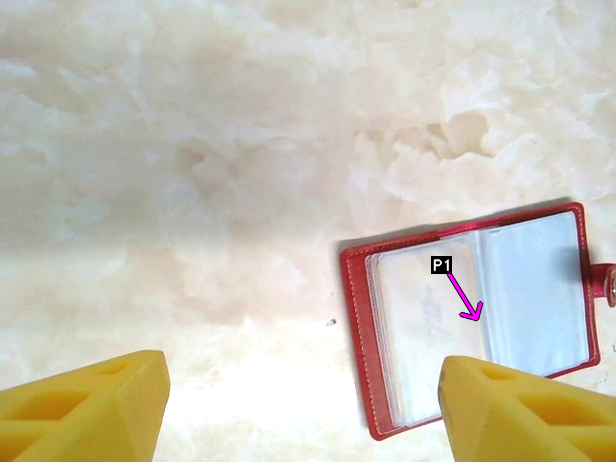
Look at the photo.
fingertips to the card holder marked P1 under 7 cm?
no

